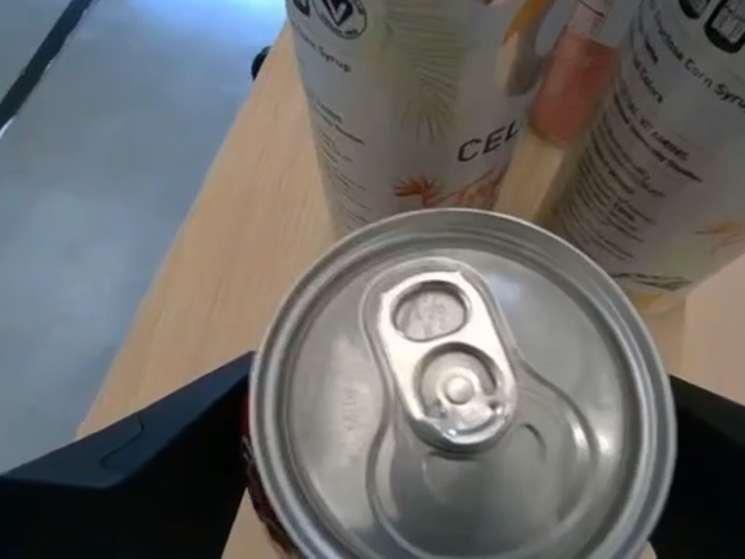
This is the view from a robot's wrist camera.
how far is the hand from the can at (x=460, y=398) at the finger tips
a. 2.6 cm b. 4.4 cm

b

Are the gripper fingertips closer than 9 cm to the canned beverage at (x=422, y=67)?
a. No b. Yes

b

